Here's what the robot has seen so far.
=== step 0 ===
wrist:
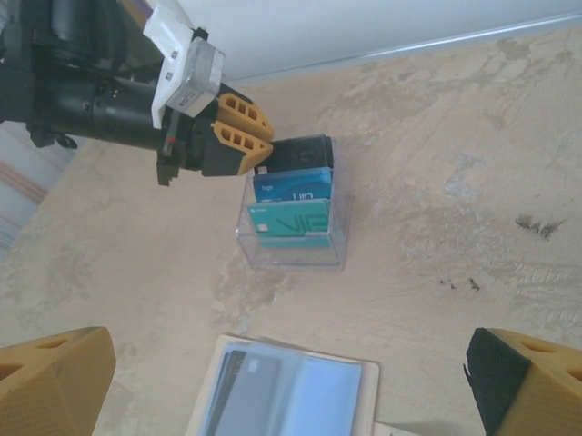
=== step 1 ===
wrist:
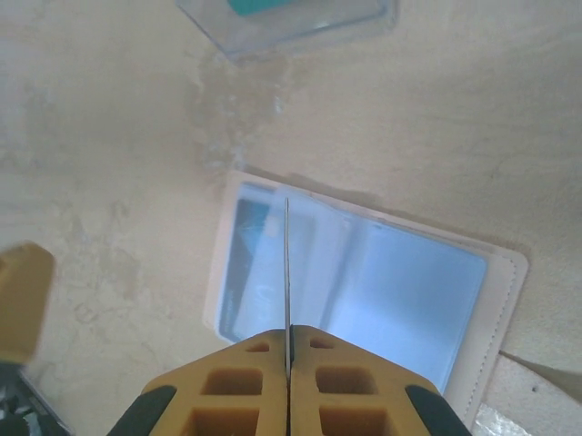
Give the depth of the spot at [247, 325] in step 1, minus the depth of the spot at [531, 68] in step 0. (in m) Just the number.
-0.179
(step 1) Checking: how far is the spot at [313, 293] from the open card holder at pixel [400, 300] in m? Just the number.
0.046
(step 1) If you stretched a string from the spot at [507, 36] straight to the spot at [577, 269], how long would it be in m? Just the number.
0.092
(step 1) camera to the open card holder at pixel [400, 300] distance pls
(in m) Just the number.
0.162
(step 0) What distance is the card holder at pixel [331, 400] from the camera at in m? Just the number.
0.287
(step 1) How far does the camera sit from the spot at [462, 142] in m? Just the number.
0.149
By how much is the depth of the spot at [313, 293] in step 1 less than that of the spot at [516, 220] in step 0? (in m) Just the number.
0.123
